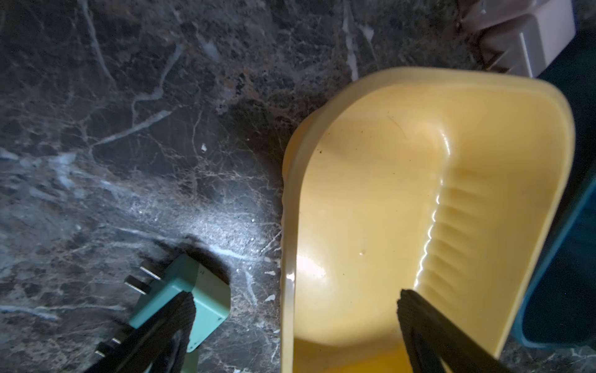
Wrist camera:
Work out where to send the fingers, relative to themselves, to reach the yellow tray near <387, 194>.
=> Getting the fingertips onto the yellow tray near <387, 194> requires moving 3.0 inches to the right, 0.2 inches up and 3.3 inches forward.
